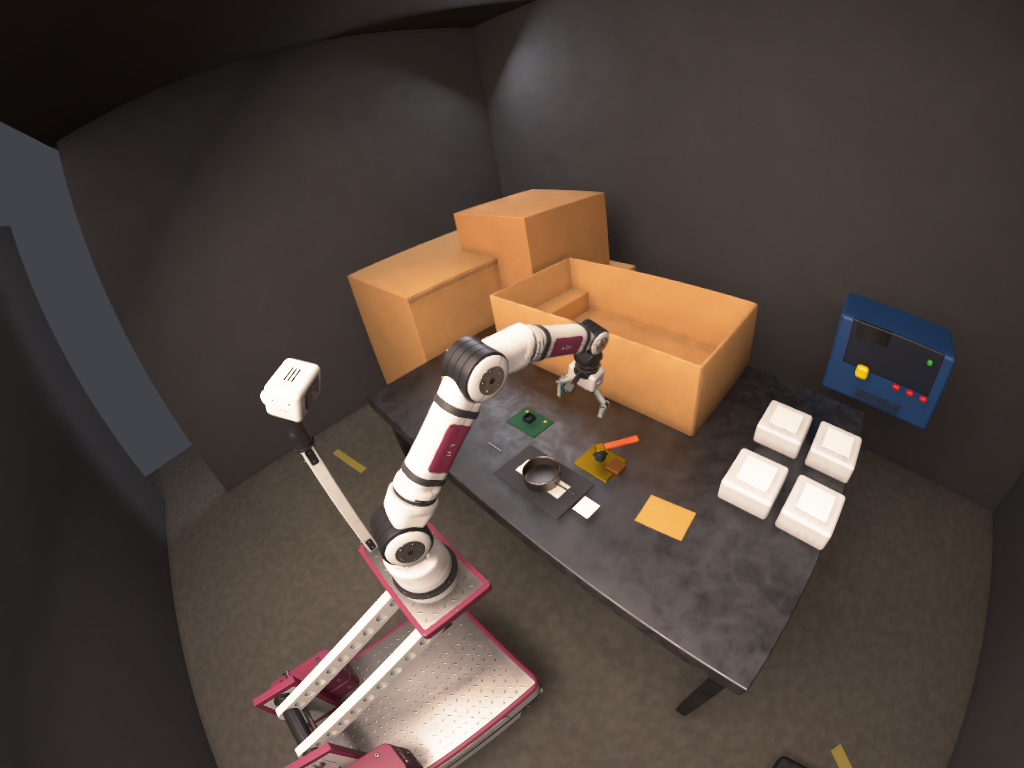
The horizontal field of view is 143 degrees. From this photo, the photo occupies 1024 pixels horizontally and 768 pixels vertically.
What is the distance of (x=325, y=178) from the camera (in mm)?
2180

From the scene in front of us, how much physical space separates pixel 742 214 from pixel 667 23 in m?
1.124

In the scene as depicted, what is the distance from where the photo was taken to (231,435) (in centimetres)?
231.1

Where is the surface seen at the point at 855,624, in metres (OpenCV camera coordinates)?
(1.448, 1.014, 1.087)

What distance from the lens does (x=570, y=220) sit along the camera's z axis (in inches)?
74.30

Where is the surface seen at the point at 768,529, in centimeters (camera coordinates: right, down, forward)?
(67.7, 38.4, 89.3)

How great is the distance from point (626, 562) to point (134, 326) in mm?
2693

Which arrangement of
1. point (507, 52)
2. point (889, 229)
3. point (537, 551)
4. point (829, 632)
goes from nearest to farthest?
1. point (537, 551)
2. point (829, 632)
3. point (889, 229)
4. point (507, 52)

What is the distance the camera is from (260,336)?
2.266m

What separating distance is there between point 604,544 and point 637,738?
872 millimetres

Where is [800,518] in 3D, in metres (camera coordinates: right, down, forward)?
(0.723, 0.337, 0.817)

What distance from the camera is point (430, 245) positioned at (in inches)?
95.34

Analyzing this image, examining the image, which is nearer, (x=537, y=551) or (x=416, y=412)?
(x=537, y=551)

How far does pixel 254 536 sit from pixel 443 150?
114.10 inches

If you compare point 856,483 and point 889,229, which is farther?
point 856,483

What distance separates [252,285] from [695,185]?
8.701 ft

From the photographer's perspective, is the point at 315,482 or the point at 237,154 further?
the point at 315,482

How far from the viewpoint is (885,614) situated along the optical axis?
3.455 ft

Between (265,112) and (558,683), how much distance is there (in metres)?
3.217

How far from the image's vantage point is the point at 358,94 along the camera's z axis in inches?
81.29

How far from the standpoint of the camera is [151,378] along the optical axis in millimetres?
1819

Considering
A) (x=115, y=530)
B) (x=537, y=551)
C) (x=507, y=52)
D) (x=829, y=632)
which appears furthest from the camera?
(x=507, y=52)

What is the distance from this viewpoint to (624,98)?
192.1cm
